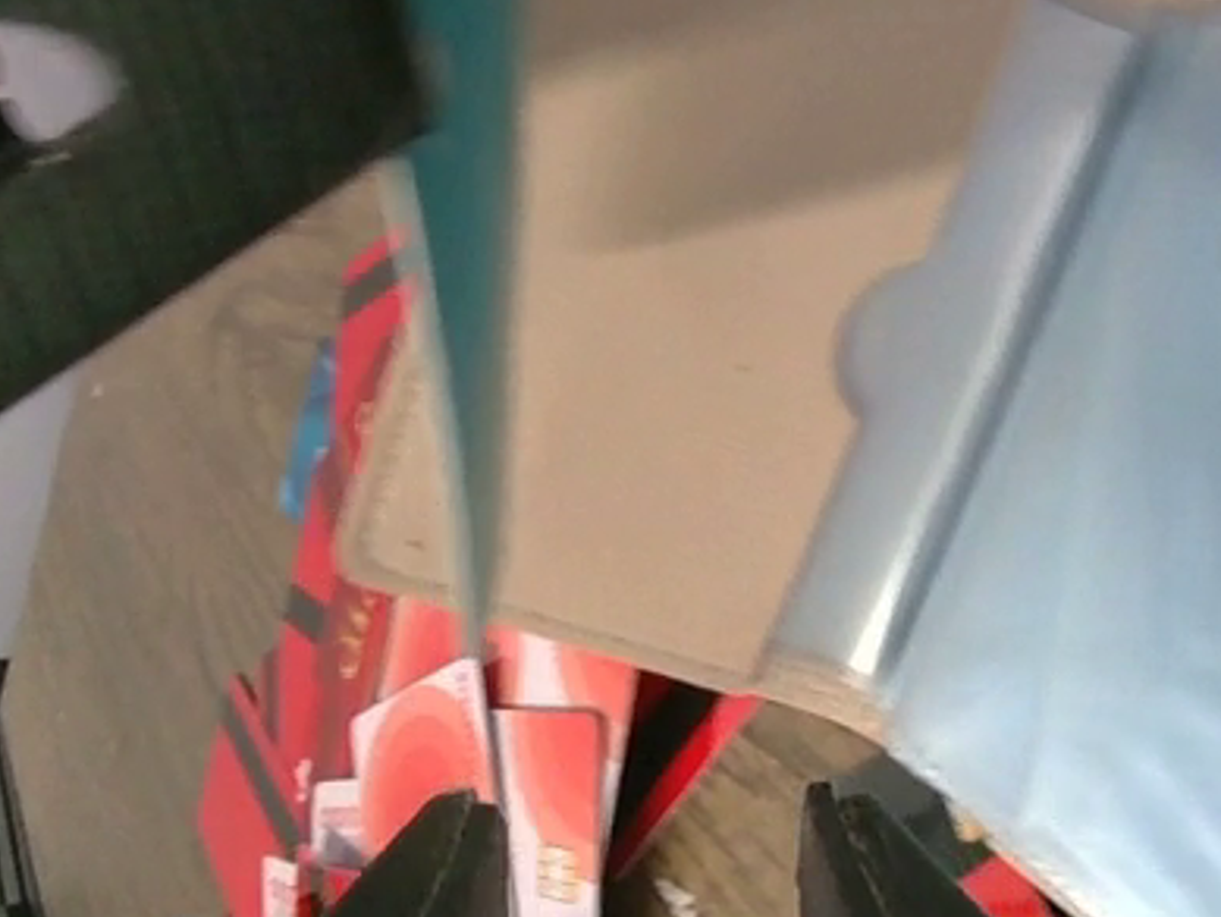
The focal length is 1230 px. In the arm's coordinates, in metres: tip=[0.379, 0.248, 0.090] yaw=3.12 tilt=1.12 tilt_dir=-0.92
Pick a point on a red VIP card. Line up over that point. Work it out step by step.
Red VIP card: at (550, 745)
Going straight down, the gripper lands at: (1104, 864)
Gap right in the image ≈ -0.105 m
Gap up in the image ≈ 0.019 m
Image right, in the arm's axes = (cos(yaw), sin(yaw)) = (cos(3.12), sin(3.12)) = (-1.000, 0.022)
Image up, in the arm's axes = (-sin(yaw), cos(yaw)) = (-0.022, -1.000)
Move = gap right × image right + gap up × image up = -0.105 × (-1.000, 0.022) + 0.019 × (-0.022, -1.000) = (0.105, -0.021) m
Target = tip + move = (0.379, 0.248) + (0.105, -0.021) = (0.484, 0.227) m
Distance to move = √(0.105² + (-0.021)²) = 0.107 m
Lined up before the move (within 0.02 m)? 0.107 ≥ 0.02, so no
